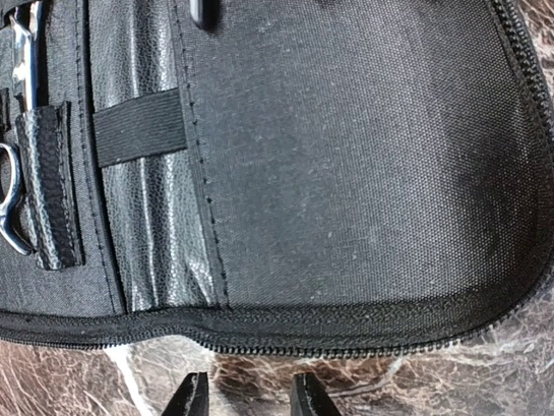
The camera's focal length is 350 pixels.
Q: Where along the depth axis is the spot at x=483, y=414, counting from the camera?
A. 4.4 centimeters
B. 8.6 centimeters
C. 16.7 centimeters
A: B. 8.6 centimeters
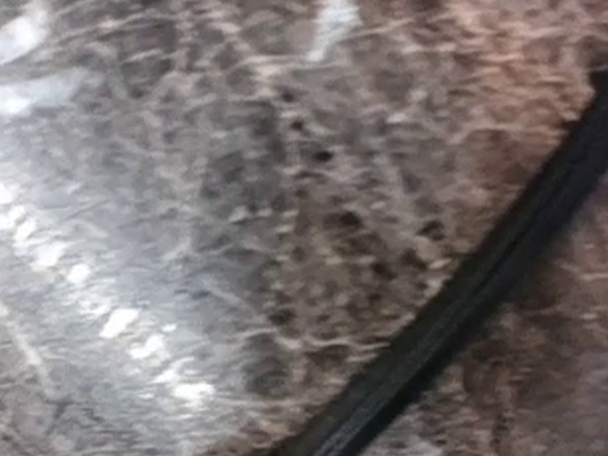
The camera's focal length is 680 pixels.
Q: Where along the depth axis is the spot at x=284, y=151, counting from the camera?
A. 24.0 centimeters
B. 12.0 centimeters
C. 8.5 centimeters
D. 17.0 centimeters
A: C. 8.5 centimeters
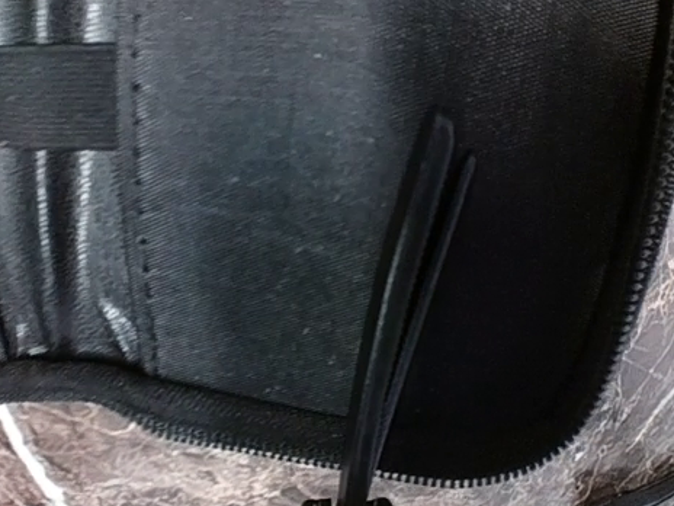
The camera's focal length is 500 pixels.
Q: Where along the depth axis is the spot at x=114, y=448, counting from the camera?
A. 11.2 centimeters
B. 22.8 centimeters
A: A. 11.2 centimeters
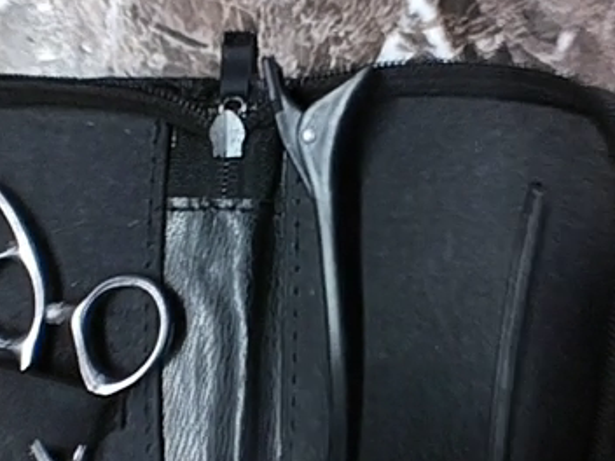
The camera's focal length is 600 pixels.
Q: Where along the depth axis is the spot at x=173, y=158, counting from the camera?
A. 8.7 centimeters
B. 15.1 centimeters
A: B. 15.1 centimeters
